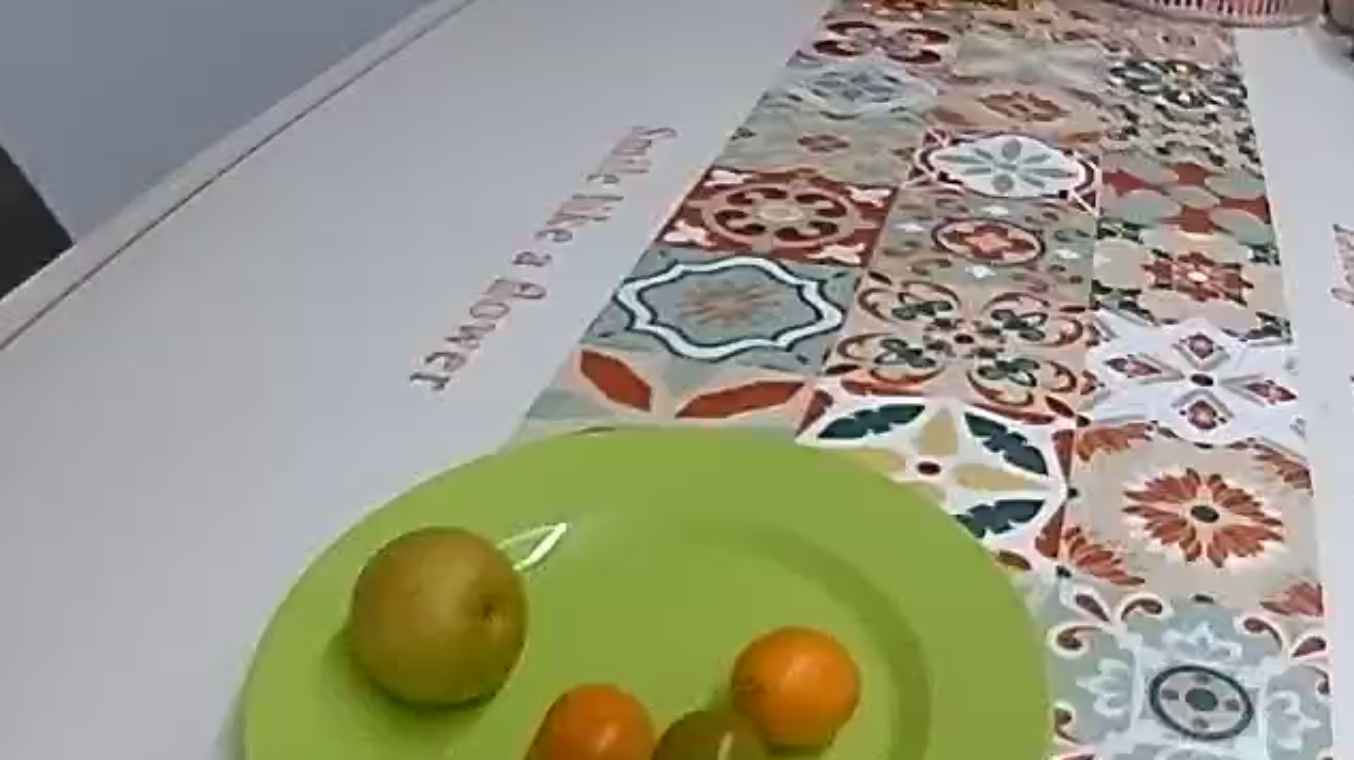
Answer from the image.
**Of the two upright gridlines in a rule-of-thirds overlay, which one, left or right, is more distant from the yellow-green pear?**
right

**Sorting detections by x descending, would the yellow-green pear come before or after an object sitting exactly at the image centre?**
after

